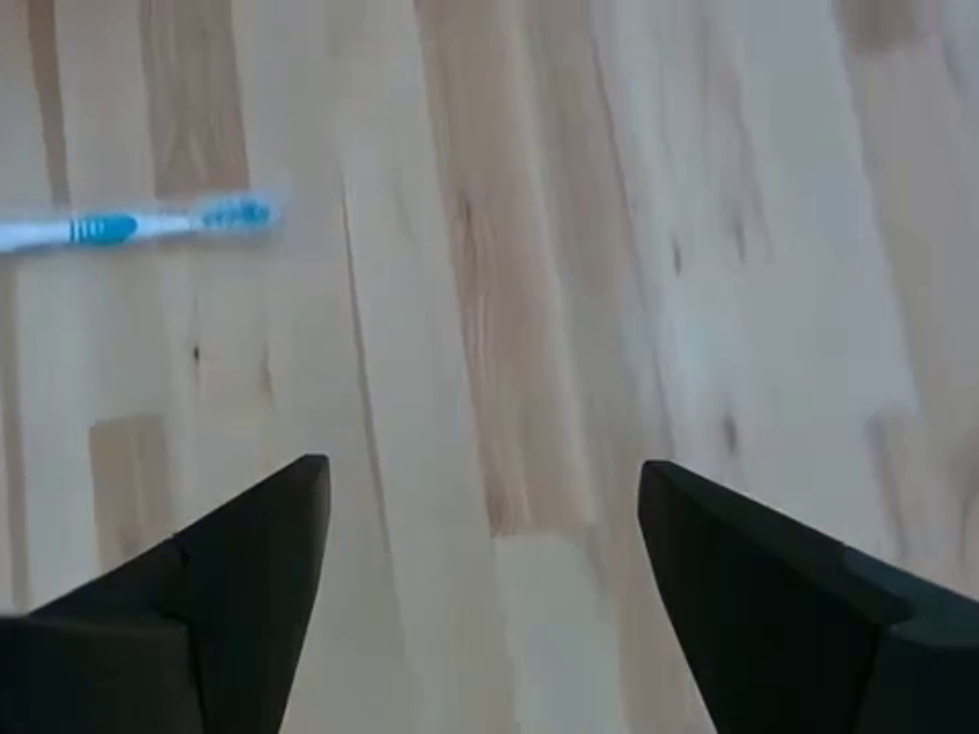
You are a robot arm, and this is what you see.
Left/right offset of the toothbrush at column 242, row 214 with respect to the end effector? Left 9.3 cm
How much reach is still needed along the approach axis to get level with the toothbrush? 20.9 cm
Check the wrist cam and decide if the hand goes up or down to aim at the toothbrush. Up
